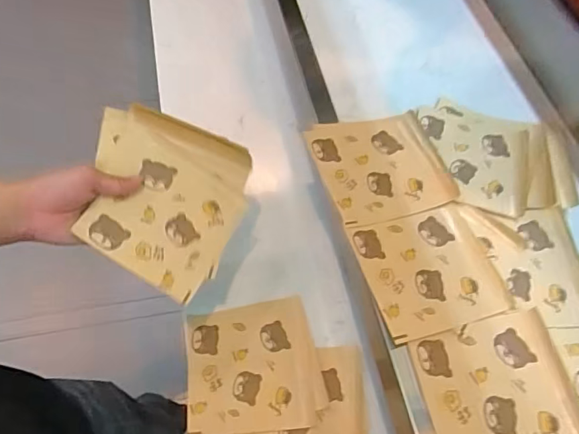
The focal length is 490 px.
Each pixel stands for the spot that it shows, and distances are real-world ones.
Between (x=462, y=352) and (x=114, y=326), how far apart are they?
1.166 meters

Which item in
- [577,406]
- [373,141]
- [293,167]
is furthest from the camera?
[293,167]

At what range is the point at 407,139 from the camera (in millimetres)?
627

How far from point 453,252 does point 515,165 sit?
0.522ft

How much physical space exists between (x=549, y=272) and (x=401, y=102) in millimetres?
297

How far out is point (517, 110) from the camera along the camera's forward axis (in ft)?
2.207

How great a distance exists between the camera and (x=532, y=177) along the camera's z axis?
0.598m

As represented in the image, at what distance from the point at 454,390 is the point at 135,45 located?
6.278 ft

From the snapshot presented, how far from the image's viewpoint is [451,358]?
0.475m

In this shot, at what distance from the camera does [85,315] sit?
4.687 ft

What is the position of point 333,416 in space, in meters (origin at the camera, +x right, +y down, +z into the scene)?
(0.049, 0.223, 0.552)

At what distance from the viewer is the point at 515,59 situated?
707mm

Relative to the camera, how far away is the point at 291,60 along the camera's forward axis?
0.886 meters

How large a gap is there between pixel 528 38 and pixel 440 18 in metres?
0.133

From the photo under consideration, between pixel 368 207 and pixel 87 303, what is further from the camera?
pixel 87 303

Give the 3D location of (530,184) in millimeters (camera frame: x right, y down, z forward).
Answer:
(288, -38, 590)

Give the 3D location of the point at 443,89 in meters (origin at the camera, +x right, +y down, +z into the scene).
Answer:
(0.217, -0.180, 0.699)

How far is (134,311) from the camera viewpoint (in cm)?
142.9

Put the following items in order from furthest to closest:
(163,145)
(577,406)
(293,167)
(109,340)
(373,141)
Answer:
(109,340) → (293,167) → (373,141) → (163,145) → (577,406)

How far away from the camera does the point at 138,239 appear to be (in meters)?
0.522

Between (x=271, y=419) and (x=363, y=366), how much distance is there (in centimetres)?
12.3

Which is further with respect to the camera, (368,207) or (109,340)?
(109,340)
